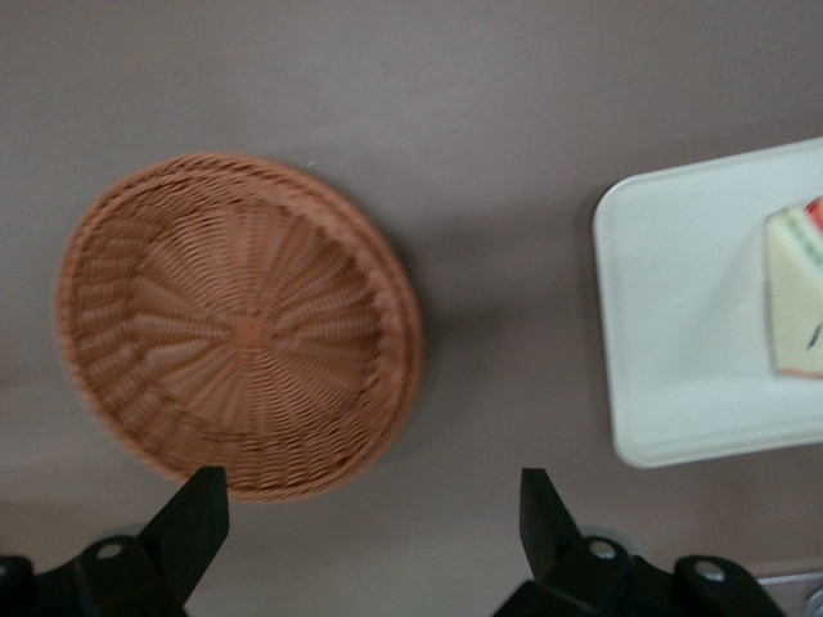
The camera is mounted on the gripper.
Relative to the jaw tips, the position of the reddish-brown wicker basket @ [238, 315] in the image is higher.
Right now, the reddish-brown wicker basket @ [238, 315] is 0.304 metres from the gripper tips.
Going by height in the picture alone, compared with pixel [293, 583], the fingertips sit higher.
